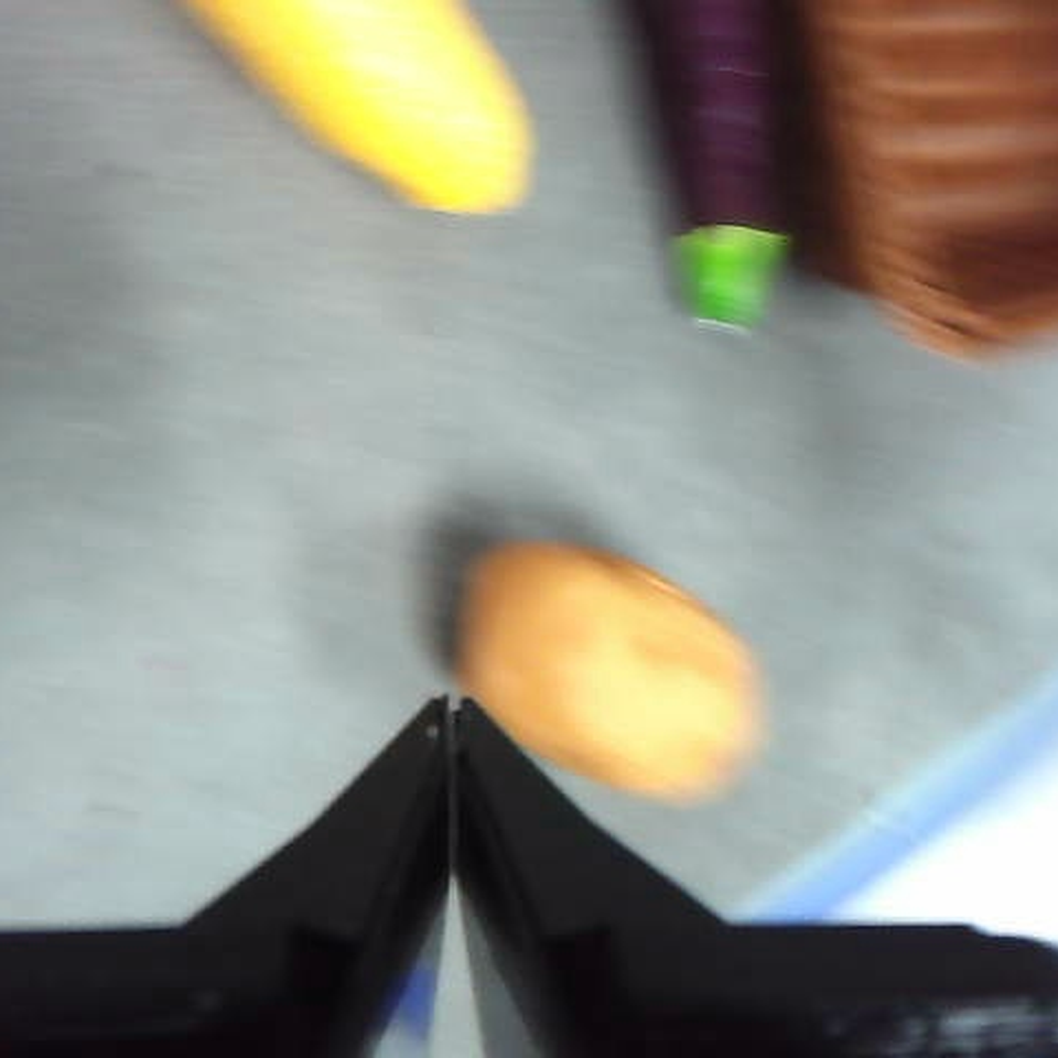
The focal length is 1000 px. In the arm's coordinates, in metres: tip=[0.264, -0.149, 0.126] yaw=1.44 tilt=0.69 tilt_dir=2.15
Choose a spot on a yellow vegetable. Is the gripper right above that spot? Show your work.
Yellow vegetable: at (397, 82)
Where the gripper would land: (184, 678)
Offset right in the picture ~ 0.038 m
Offset up in the picture ~ 0.138 m
Picture right, in the arm's axes = (cos(yaw), sin(yaw)) = (cos(1.44), sin(1.44)) = (0.130, 0.991)
Picture up, in the arm's axes = (-sin(yaw), cos(yaw)) = (-0.991, 0.130)
Move = offset right * picture right + offset up * picture up = 0.038 * (0.130, 0.991) + 0.138 * (-0.991, 0.130) = (-0.132, 0.056) m
Goal = tip + move = (0.264, -0.149) + (-0.132, 0.056) = (0.132, -0.093) m
Length of the move = sqrt((-0.132)**2 + 0.056**2) = 0.143 m
Lined up (within 0.02 m)? 0.143 >= 0.02, so no
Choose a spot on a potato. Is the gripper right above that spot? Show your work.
Potato: at (598, 662)
Where the gripper would land: (184, 678)
Offset right in the picture ~ 0.083 m
Offset up in the picture ~ 0.003 m
Picture right, in the arm's axes = (cos(yaw), sin(yaw)) = (cos(1.44), sin(1.44)) = (0.130, 0.991)
Picture up, in the arm's axes = (-sin(yaw), cos(yaw)) = (-0.991, 0.130)
Move = offset right * picture right + offset up * picture up = 0.083 * (0.130, 0.991) + 0.003 * (-0.991, 0.130) = (0.008, 0.083) m
Goal = tip + move = (0.264, -0.149) + (0.008, 0.083) = (0.272, -0.066) m
Length of the move = sqrt(0.008**2 + 0.083**2) = 0.083 m
Lined up (within 0.02 m)? 0.083 >= 0.02, so no
